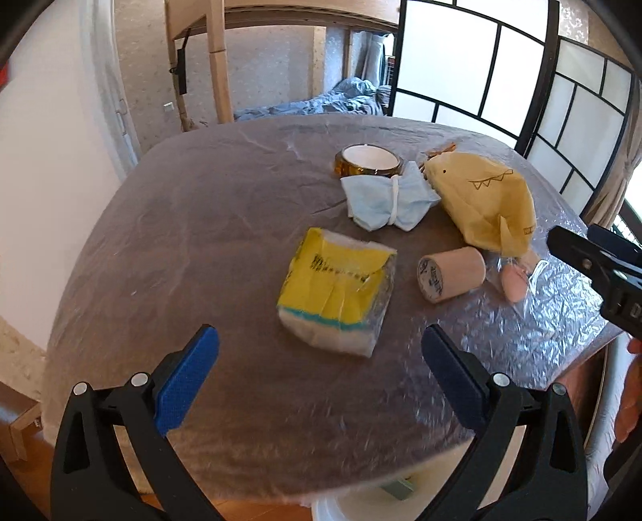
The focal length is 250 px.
* **farther object (the spot at (233, 86) | the spot at (295, 139)):** the spot at (233, 86)
* **the spot at (387, 301) camera distance:** 13.3cm
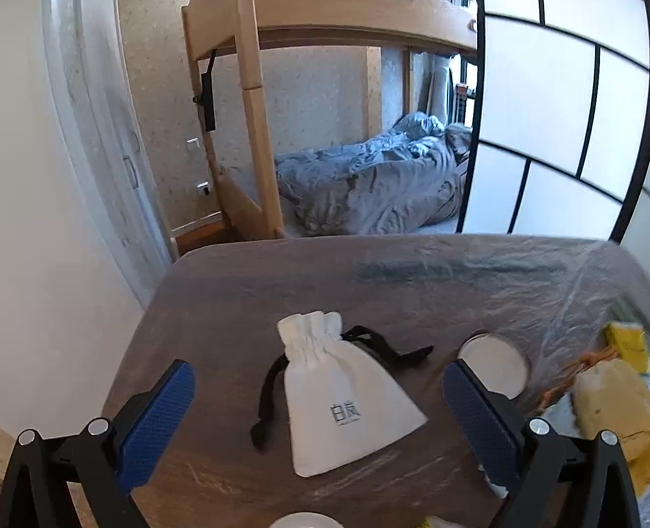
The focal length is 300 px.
* **farther object (the spot at (157, 509) | the spot at (468, 103)):** the spot at (468, 103)
* **the spot at (457, 76) camera distance:** 243.2cm
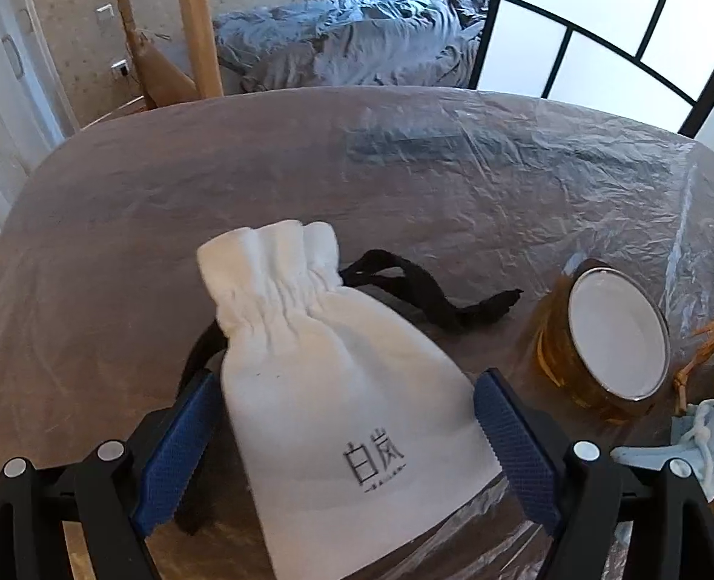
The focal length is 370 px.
* **farther object (the spot at (278, 276) | the spot at (91, 49)):** the spot at (91, 49)
* **the spot at (447, 313) camera distance:** 12.9cm
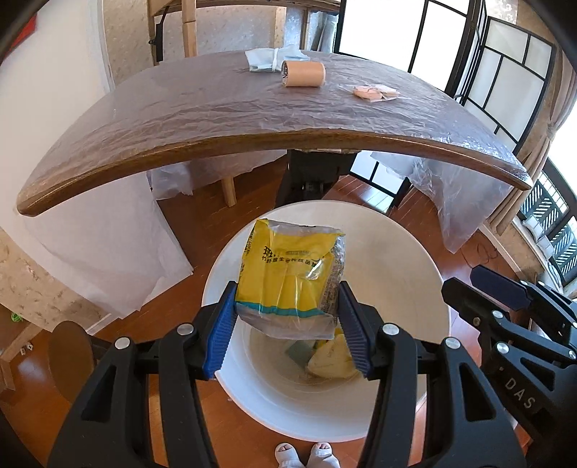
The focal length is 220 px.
* **farther object (the spot at (146, 329) | the spot at (379, 236)):** the spot at (146, 329)
* **the spot at (198, 282) camera distance:** 112.0cm
